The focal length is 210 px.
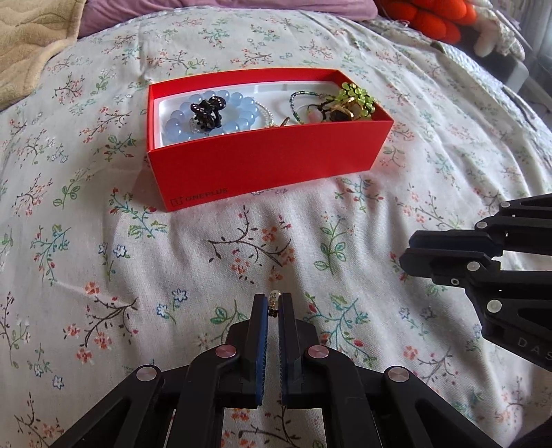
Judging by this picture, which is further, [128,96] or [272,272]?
[128,96]

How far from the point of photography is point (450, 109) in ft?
1.040

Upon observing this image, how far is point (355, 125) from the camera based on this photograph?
6.46 inches

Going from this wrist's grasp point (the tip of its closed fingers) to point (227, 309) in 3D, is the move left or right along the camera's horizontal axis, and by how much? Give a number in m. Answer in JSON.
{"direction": "left", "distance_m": 0.029}

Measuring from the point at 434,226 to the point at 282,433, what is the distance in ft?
0.649

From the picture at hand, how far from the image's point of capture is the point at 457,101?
1.106ft

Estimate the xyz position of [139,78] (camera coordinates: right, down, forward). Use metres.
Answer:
(-0.181, -0.203, 0.252)

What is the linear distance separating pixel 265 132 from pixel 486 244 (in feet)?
0.480

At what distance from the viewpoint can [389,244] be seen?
0.179 meters

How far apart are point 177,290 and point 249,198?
8.3 centimetres

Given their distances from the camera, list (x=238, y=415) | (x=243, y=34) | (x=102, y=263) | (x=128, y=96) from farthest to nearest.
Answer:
(x=243, y=34) > (x=128, y=96) > (x=102, y=263) > (x=238, y=415)

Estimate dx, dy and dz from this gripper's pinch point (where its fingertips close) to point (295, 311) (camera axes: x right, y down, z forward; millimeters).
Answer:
(12, 14, 16)

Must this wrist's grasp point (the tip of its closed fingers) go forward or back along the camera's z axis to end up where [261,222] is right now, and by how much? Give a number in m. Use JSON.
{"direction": "forward", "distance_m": 0.044}

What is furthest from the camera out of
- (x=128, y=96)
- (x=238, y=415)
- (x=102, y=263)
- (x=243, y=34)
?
(x=243, y=34)

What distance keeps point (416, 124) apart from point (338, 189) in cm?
17.8

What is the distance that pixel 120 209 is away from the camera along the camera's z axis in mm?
156

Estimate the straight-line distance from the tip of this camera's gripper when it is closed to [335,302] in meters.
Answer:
0.045

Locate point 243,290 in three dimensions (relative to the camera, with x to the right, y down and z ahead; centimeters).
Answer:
(-2.1, 3.6, 15.1)

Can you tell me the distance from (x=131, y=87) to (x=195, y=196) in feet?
0.700

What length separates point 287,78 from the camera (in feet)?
0.679

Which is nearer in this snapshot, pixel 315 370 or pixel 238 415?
pixel 315 370

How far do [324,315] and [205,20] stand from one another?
464 mm

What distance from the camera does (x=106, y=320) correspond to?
12.2cm

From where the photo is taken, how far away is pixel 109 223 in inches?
5.92

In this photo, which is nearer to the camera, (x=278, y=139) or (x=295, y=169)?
(x=278, y=139)

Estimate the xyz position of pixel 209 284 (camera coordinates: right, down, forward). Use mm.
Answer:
(-41, 33, 150)

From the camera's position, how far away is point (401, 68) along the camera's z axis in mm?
357
